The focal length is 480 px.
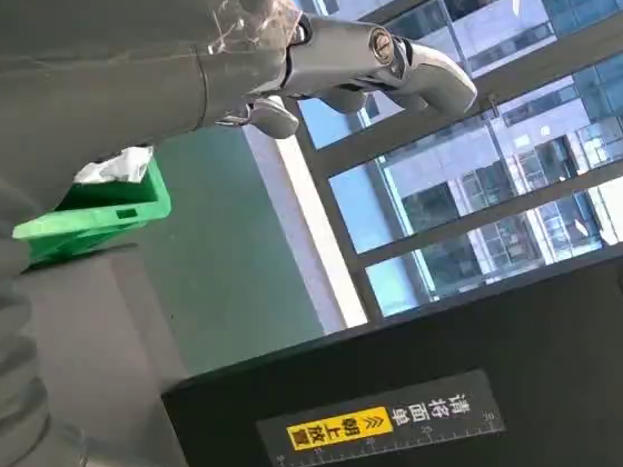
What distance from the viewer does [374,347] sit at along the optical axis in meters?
0.380

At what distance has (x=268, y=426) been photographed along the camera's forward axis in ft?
1.415

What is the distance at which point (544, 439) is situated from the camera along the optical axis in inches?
13.03

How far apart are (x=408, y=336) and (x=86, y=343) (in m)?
0.277

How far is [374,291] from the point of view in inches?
117.14

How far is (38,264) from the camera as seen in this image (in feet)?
1.378

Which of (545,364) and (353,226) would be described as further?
(353,226)

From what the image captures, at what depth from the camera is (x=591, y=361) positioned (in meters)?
0.310

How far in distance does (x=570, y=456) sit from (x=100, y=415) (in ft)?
1.226

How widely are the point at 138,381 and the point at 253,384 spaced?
0.114 meters

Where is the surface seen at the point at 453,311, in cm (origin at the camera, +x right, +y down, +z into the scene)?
(10.6, 5.9, 34.9)

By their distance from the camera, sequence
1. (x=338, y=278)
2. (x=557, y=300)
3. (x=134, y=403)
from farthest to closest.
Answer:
(x=338, y=278) → (x=134, y=403) → (x=557, y=300)

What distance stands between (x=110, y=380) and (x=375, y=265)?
260.5 centimetres

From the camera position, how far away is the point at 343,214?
3.014 metres

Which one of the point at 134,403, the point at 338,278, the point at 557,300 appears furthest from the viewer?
the point at 338,278

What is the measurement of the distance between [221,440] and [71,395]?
0.449 ft

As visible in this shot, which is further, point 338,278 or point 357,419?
point 338,278

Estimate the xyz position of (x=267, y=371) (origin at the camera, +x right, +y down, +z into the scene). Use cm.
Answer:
(-3.7, 12.2, 42.7)

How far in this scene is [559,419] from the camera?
12.78 inches

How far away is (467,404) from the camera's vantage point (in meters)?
0.352

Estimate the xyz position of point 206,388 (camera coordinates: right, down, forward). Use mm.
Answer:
(-97, 145, 457)

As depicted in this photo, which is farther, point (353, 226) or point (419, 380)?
point (353, 226)

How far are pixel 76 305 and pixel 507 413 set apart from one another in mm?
369
